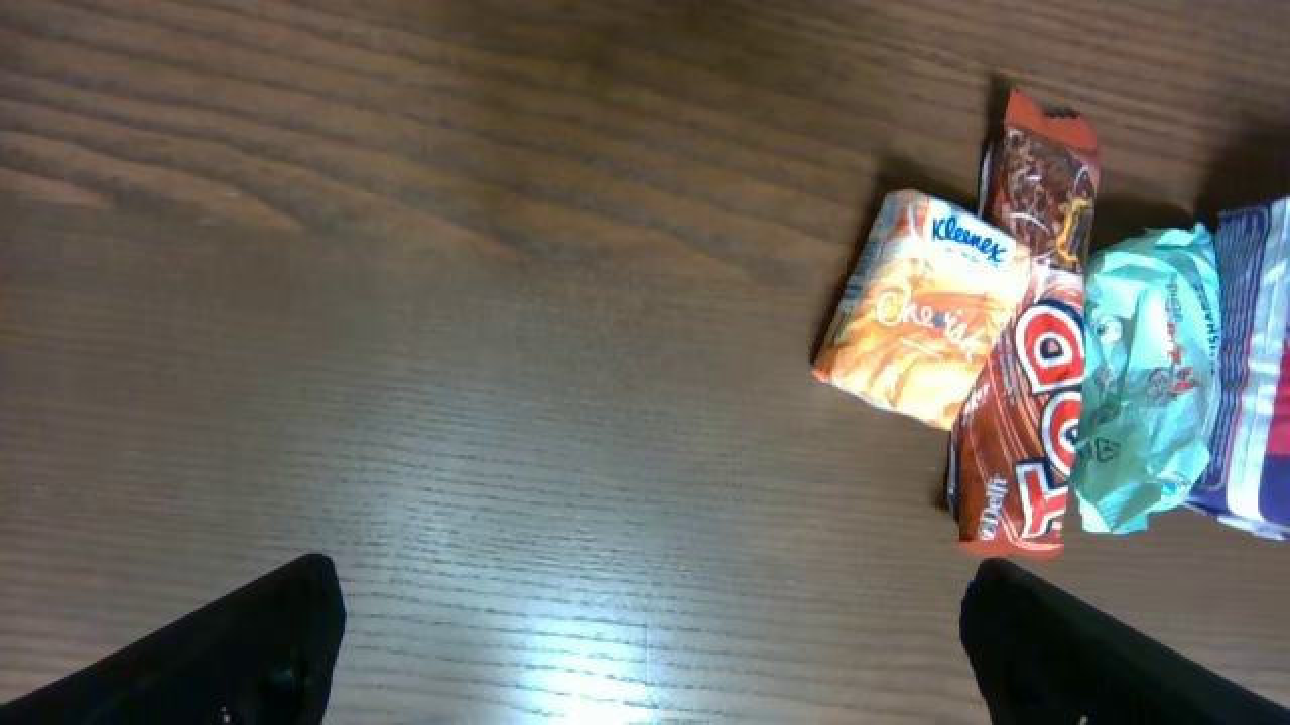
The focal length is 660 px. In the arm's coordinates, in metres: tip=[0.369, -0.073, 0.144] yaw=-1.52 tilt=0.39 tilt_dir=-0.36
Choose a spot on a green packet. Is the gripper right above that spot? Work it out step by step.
Green packet: pixel (1153, 323)
Where the gripper would land: (582, 411)
Gap right in the picture ≈ 0.206 m
Gap up in the picture ≈ 0.035 m
Picture right, in the arm's axes = (cos(yaw), sin(yaw)) = (cos(-1.52), sin(-1.52)) = (0.051, -0.999)
Picture up, in the arm's axes = (-sin(yaw), cos(yaw)) = (0.999, 0.051)
Move = gap right × picture right + gap up × picture up = 0.206 × (0.051, -0.999) + 0.035 × (0.999, 0.051) = (0.045, -0.204) m
Goal = tip + move = (0.369, -0.073) + (0.045, -0.204) = (0.414, -0.277) m
Length of the move = √(0.045² + (-0.204)²) = 0.209 m
Lined up (within 0.02 m)? 0.209 ≥ 0.02, so no
